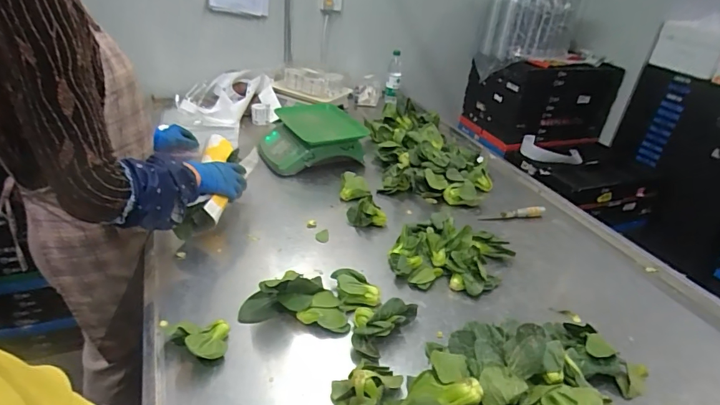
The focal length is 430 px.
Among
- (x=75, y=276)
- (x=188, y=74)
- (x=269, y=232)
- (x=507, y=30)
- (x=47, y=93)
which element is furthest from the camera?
(x=507, y=30)

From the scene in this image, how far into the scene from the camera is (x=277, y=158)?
1.235 meters

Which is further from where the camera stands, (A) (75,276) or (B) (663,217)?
(B) (663,217)

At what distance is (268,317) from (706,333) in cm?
84.0

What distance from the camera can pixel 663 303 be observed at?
0.906 metres

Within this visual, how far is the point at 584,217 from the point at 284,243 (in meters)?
0.800

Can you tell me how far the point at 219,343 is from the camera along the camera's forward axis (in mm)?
691

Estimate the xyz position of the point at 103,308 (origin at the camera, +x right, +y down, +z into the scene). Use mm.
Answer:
(-543, 225, 909)

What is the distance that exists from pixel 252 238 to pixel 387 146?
580 millimetres

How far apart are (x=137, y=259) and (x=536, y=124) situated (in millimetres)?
1739

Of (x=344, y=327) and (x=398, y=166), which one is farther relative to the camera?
(x=398, y=166)

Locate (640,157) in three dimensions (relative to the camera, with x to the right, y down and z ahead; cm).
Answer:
(130.3, -20.7, 199.8)

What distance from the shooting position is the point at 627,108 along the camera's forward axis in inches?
81.32

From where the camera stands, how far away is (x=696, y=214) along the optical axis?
1.819m

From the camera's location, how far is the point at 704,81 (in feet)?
5.937

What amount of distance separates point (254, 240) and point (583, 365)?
2.260ft

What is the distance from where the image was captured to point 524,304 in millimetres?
870

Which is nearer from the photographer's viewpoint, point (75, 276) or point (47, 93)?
point (47, 93)

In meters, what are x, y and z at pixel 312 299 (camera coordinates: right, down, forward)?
(-0.085, 0.175, 0.777)

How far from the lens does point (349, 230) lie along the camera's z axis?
1.027 m

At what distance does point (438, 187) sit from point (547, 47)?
4.066 ft

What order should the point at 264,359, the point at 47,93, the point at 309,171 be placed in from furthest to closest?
the point at 309,171 > the point at 264,359 > the point at 47,93

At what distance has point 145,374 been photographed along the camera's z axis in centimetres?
63.1
